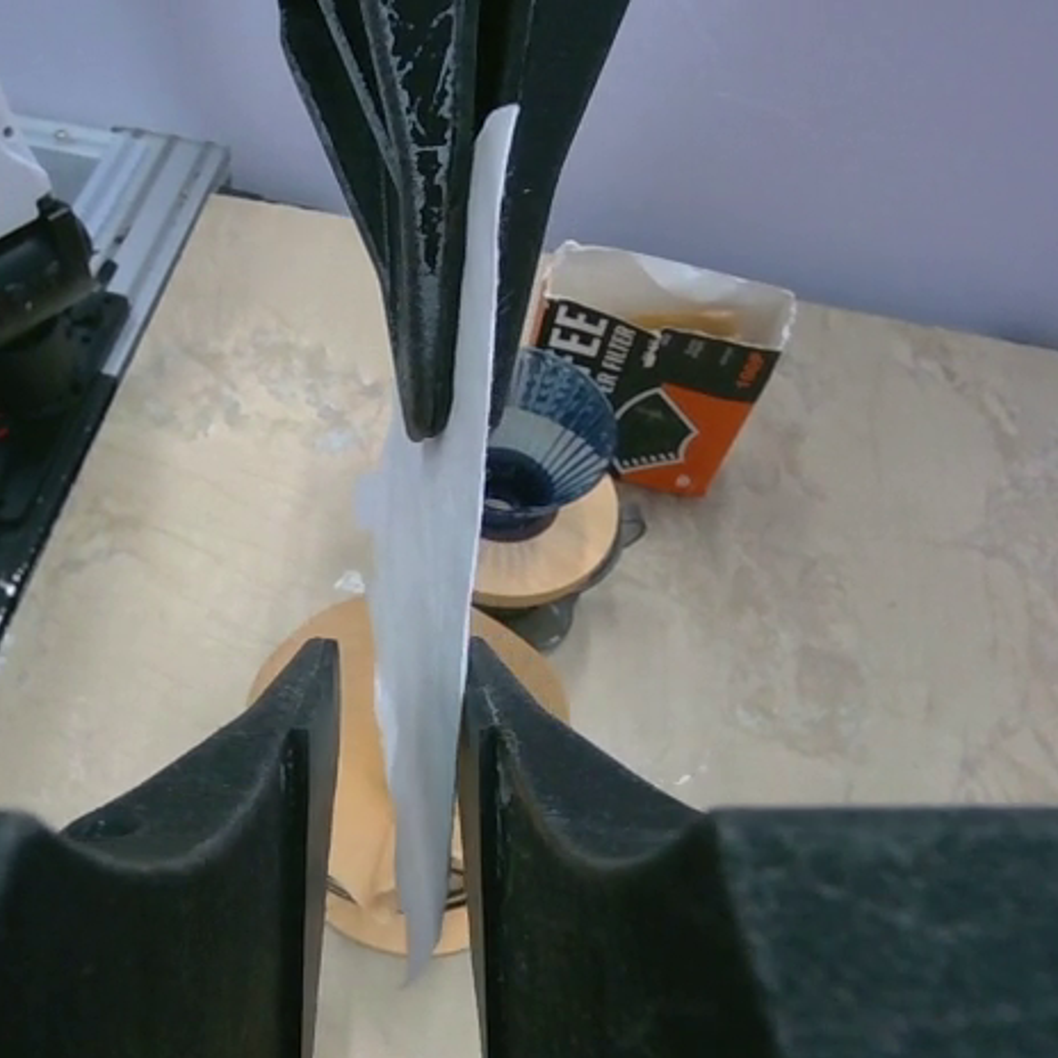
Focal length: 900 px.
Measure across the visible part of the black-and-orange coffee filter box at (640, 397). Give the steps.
Physical size ≈ 13.5 cm
Endpoints: (620, 477), (675, 263)
Apparent size = sqrt((675 - 620)^2 + (477 - 263)^2) = 221 px
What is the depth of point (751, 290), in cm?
51.0
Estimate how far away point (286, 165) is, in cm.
75.1
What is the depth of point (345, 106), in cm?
14.4
